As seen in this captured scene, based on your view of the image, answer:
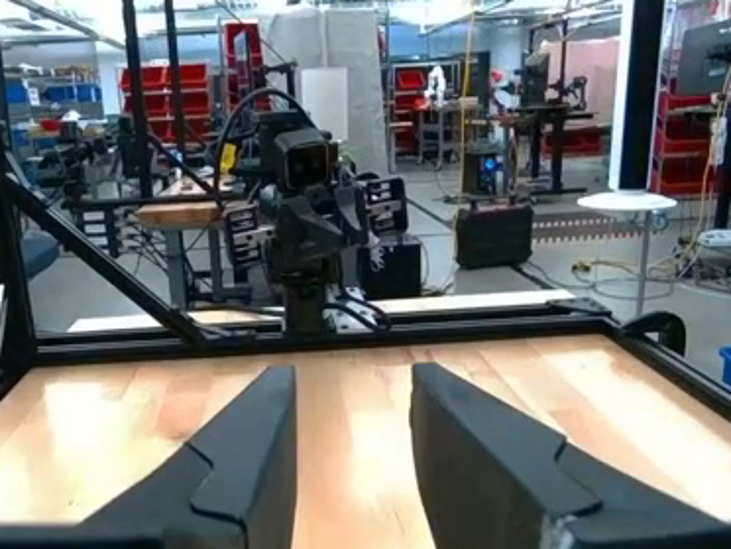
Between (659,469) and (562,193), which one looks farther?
(562,193)

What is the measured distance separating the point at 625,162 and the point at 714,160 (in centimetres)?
146.3

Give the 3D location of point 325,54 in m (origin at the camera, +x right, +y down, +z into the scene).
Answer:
(-0.249, -1.299, 3.819)

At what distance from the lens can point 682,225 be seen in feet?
15.848

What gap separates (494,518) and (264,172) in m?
0.621

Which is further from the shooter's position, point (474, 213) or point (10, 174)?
point (474, 213)

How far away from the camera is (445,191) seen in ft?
19.275

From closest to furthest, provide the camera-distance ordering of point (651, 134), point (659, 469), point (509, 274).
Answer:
point (659, 469), point (651, 134), point (509, 274)

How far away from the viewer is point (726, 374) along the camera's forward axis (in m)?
2.448

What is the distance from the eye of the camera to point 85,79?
496.0 cm

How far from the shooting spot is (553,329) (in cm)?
82.5

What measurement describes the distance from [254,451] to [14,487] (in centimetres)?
52.5

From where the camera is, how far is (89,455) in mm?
542

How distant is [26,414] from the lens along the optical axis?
61.8cm

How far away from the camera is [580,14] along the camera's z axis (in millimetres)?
5769

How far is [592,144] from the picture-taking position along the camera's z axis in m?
6.055

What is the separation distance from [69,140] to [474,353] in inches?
79.13

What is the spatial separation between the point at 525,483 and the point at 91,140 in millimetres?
2614

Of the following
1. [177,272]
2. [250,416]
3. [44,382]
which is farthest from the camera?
[177,272]

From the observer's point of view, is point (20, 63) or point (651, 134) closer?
point (651, 134)

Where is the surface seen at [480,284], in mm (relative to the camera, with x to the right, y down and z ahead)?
(690, 63, 4068)

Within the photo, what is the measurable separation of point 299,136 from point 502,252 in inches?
157.57

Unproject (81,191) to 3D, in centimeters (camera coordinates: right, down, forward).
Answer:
(-102.1, -29.8, 220.6)
